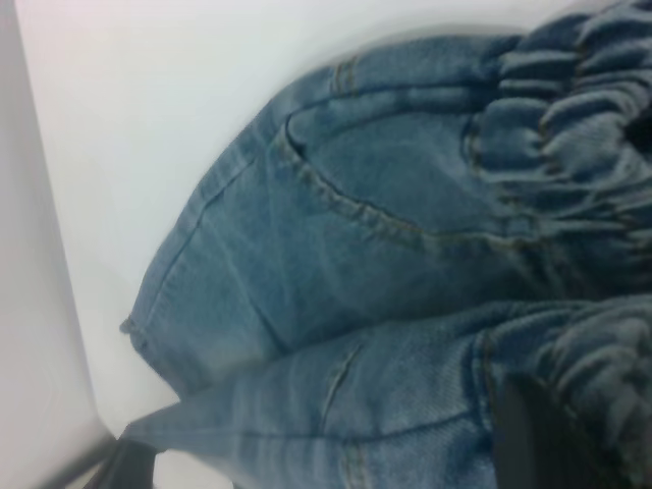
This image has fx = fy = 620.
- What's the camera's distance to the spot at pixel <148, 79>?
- 32.2 cm
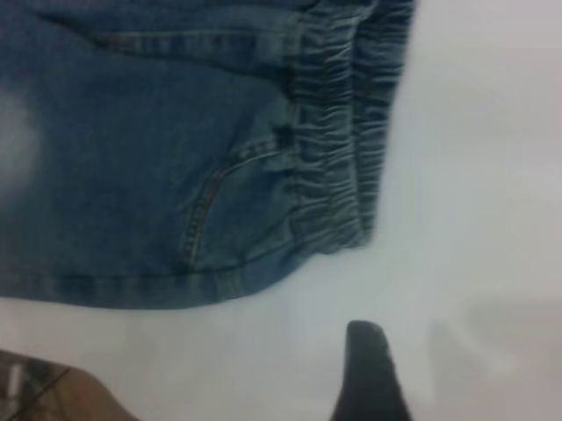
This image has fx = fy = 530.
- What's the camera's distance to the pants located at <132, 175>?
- 38.5 cm
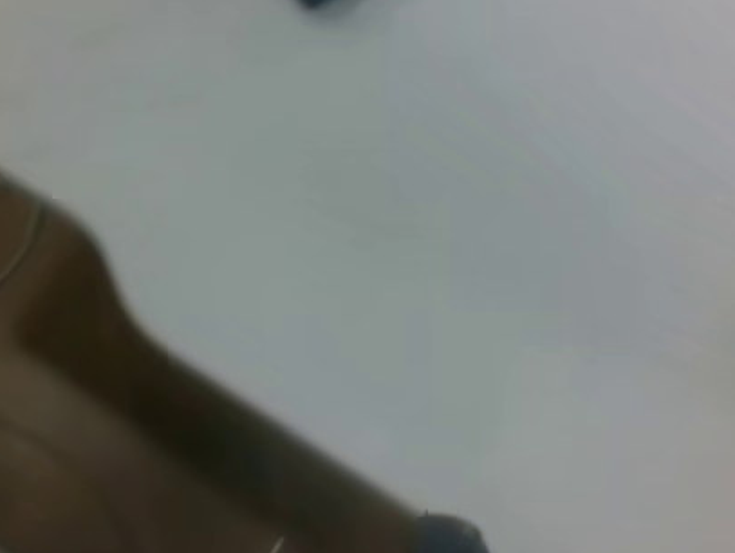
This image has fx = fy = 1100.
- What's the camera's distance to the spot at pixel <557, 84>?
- 43.3 cm
